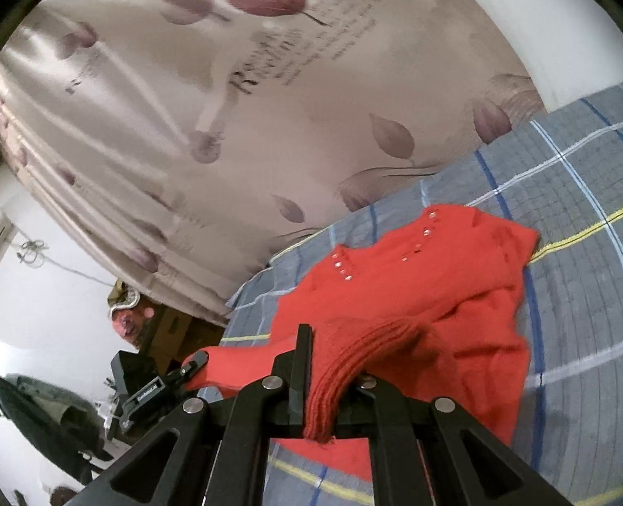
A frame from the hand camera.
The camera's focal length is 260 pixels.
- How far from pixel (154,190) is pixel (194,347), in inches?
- ~35.5 in
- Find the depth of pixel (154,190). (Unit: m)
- ~0.546 m
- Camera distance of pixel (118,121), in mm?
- ~391 mm
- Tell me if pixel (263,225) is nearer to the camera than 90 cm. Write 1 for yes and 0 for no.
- 1
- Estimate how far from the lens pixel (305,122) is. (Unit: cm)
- ~34.3 cm
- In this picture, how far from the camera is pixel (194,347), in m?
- ~1.149 m
